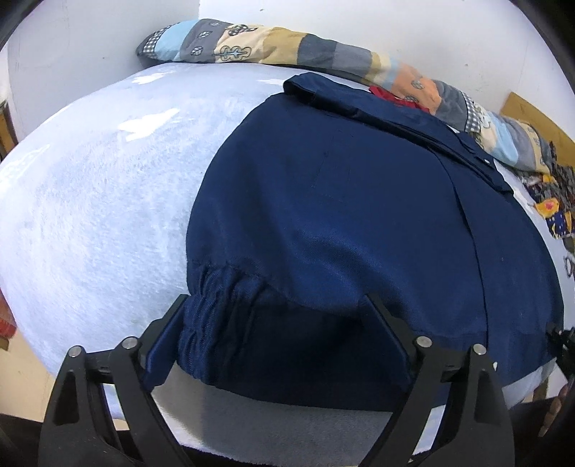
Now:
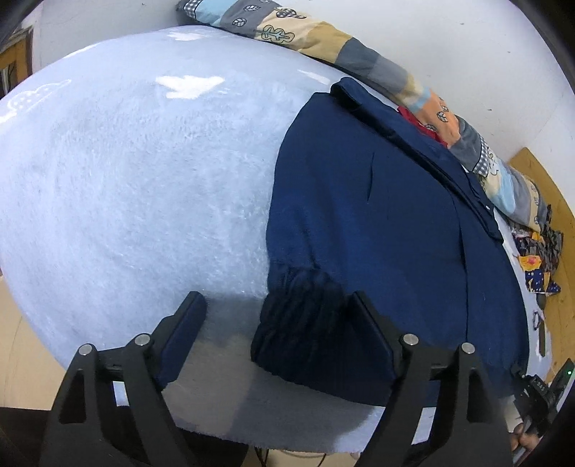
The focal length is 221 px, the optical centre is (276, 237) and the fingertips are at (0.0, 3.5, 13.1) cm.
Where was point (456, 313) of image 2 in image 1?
[467, 287]
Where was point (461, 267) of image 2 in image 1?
[465, 231]
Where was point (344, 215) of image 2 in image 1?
[279, 203]
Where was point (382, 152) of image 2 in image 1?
[344, 133]
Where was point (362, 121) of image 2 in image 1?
[322, 110]
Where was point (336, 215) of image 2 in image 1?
[269, 205]
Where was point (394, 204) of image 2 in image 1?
[354, 180]
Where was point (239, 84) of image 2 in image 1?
[193, 110]
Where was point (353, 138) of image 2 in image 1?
[304, 127]
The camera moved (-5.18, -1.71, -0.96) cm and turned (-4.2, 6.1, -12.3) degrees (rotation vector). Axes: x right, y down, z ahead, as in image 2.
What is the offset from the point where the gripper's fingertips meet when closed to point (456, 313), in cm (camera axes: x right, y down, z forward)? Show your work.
Same point in image 1: (467, 287)
Lens distortion: too large to triangulate
Depth by eye ≈ 14.7 cm
Right of the camera ≈ 17.0 cm
Down from the camera ≈ 7.2 cm
Offset = (right, down, depth) - fingertips = (17.0, 7.2, 14.7) - (0.0, 3.5, 13.1) = (17.0, 3.7, 1.6) cm
If I closed now, would that point be between the fingertips? no
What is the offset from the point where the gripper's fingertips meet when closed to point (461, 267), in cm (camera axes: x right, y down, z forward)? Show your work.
Same point in image 1: (465, 231)
Lens distortion: too large to triangulate
Depth by eye ≈ 18.3 cm
Right of the camera ≈ 21.0 cm
Down from the camera ≈ 3.4 cm
Offset = (right, down, depth) - fingertips = (21.0, 3.4, 18.3) - (0.0, 3.5, 13.1) = (21.0, -0.1, 5.2) cm
If I closed now, would that point be between the fingertips? no
